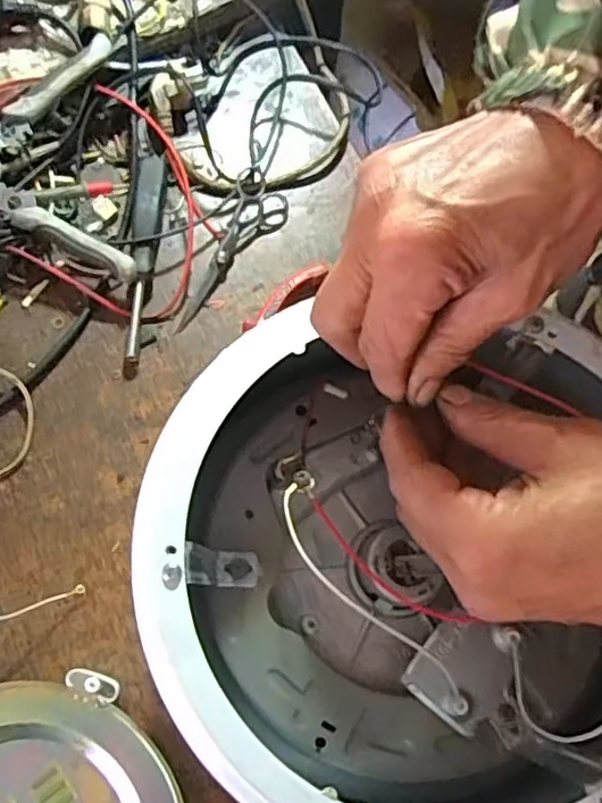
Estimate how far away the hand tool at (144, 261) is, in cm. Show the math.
Edge pixels: (153, 152), (131, 378)
Real span across the line of sight: about 17.0 cm
Apparent span = sqrt((153 - 131)^2 + (378 - 152)^2) = 227 px
Focal length: about 690 px
Distance from the camera = focal length * real span / apparent span = 690 * 17.0 / 227 = 51.7 cm
